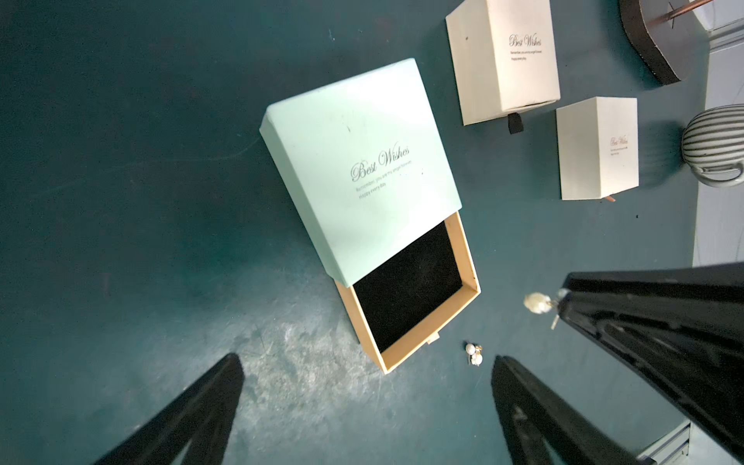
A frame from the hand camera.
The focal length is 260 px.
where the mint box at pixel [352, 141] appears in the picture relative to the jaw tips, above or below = above
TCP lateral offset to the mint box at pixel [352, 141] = left 0.3 inches
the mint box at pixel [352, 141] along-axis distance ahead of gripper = 2.8 inches
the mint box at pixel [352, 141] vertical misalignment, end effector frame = up 2.6 inches
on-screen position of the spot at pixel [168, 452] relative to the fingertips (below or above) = below
